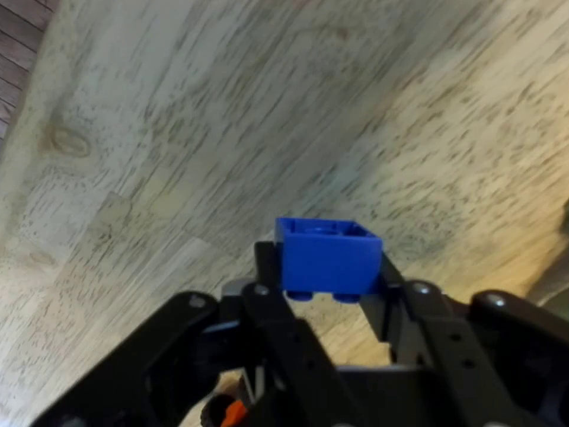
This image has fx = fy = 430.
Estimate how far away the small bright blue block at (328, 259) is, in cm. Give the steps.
Real size ≈ 3.3 cm
Edge pixels: (279, 258), (380, 262)
Size in pixels = √((380 − 279)² + (262 − 258)²) = 101 px
Distance from the camera = focal length × real size / size in pixels = 430 × 3.3 / 101 = 14.0 cm
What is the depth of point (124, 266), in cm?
20.7
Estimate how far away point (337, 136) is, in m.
0.160
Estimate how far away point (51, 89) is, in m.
0.155
